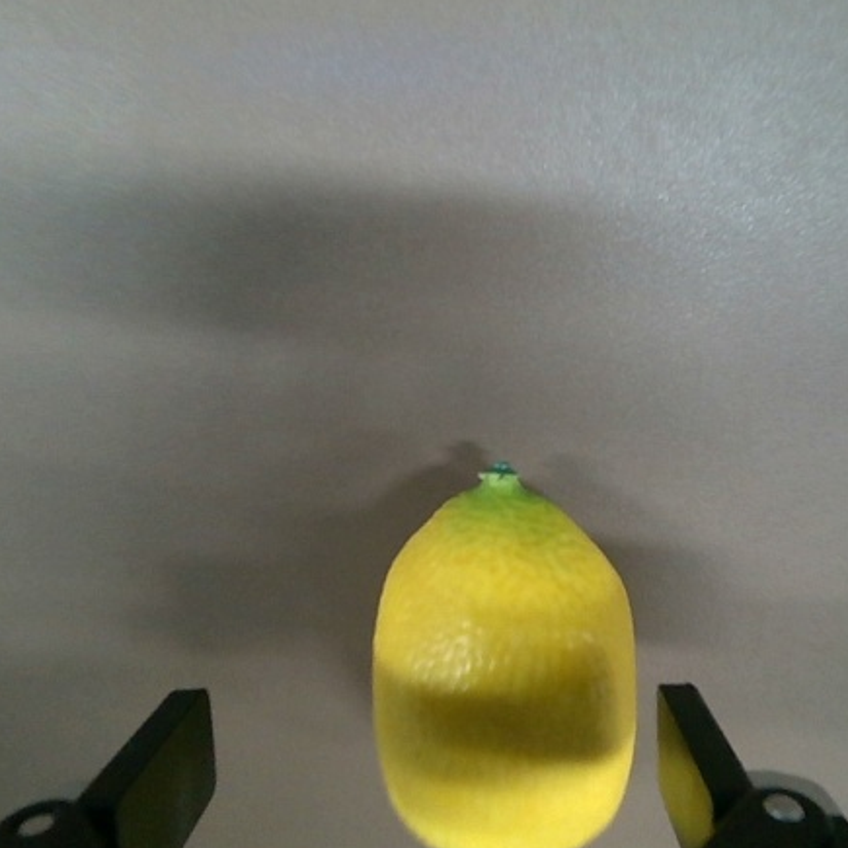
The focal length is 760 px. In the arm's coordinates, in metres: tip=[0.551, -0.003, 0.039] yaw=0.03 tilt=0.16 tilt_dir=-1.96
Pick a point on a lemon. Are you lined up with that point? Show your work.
Lemon: pixel (501, 675)
Spot straight below the gripper: (436, 694)
Error right in the picture ≈ 0.014 m
Error up in the picture ≈ 0.016 m
Picture right, in the arm's axes = (cos(yaw), sin(yaw)) = (cos(0.03), sin(0.03)) = (1.000, 0.030)
Picture up, in the arm's axes = (-sin(yaw), cos(yaw)) = (-0.030, 1.000)
Move = error right * picture right + error up * picture up = 0.014 * (1.000, 0.030) + 0.016 * (-0.030, 1.000) = (0.014, 0.016) m
New position = tip + move = (0.551, -0.003) + (0.014, 0.016) = (0.565, 0.013) m
Length of the move = sqrt(0.014^2 + 0.016^2) = 0.021 m
Lined up (within 0.02 m)? 0.021 >= 0.02, so no
